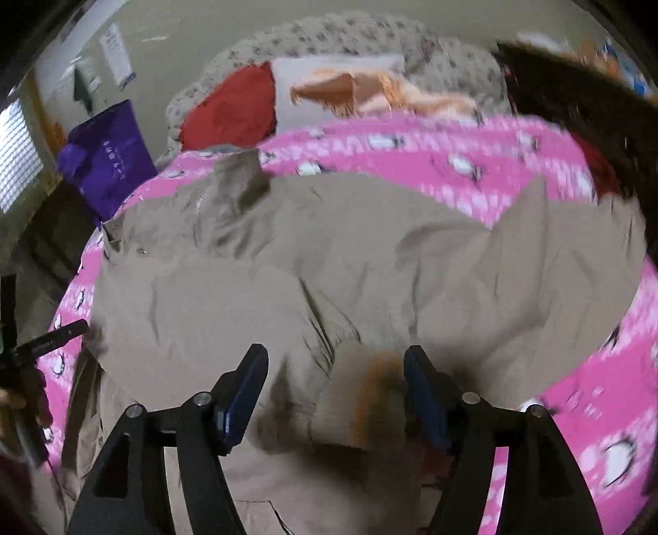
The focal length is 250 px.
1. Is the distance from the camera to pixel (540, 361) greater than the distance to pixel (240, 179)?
No.
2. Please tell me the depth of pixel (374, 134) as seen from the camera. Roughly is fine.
~322 mm.
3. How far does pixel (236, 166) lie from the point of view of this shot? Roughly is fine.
~218 mm.
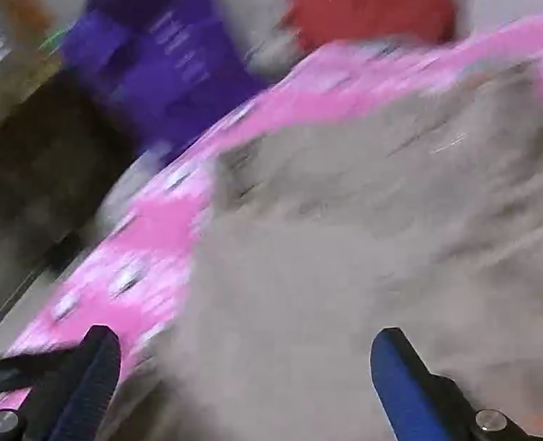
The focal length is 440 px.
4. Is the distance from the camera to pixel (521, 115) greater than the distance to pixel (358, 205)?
No.
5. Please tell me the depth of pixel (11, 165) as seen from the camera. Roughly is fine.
~1609 mm.
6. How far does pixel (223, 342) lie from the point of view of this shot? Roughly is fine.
~309 mm.
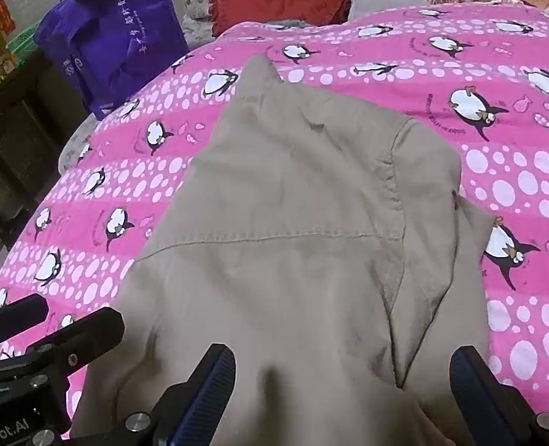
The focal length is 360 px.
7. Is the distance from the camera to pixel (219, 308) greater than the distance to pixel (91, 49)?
No.
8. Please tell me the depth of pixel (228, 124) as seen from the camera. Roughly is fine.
~288 mm.
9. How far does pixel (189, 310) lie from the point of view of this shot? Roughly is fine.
~182 mm.
